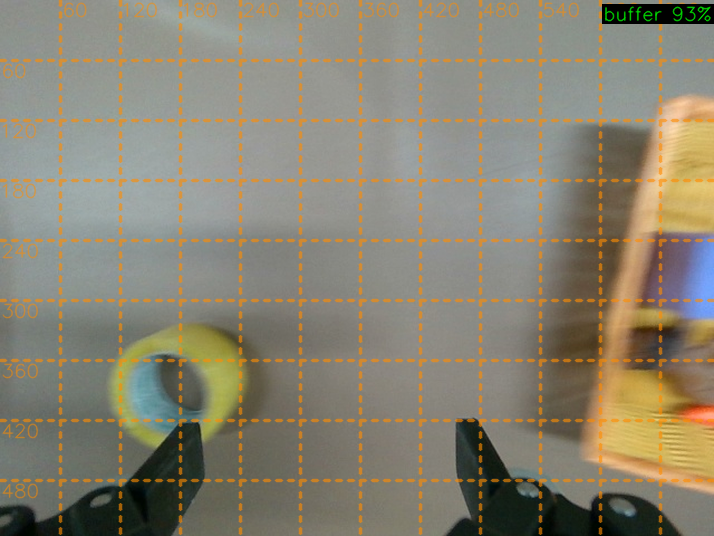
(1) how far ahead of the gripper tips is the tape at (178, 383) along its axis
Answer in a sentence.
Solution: Only counting the approach direction, the tape at (178, 383) is forward of the fingertip plane by 25.8 centimetres.
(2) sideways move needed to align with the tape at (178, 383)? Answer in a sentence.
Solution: The TCP must translate sideways to align with the tape at (178, 383), by 16.7 centimetres to the left.
